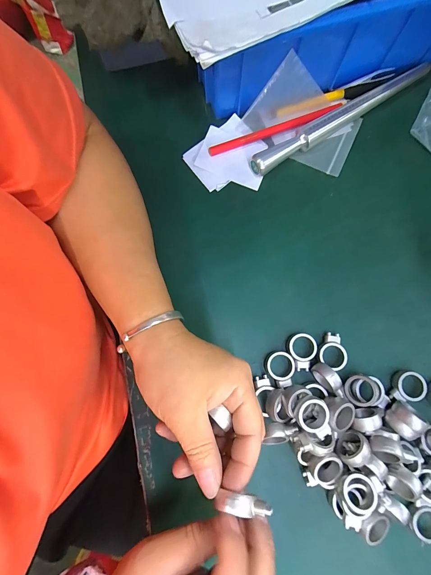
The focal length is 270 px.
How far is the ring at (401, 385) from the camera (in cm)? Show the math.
Edges: (391, 385), (427, 385)
Physical size ~ 3.3 cm
Size in pixels = 427 - 391 = 36 px
Depth = focal length * physical size / size in pixels = 270 * 3.3 / 36 = 24.8 cm
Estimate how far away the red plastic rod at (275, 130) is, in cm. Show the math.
Edges: (208, 152), (342, 105)
Physical size ~ 15.3 cm
Size in pixels = sqrt((342 - 208)**2 + (152 - 105)**2) = 142 px
Depth = focal length * physical size / size in pixels = 270 * 15.3 / 142 = 29.1 cm
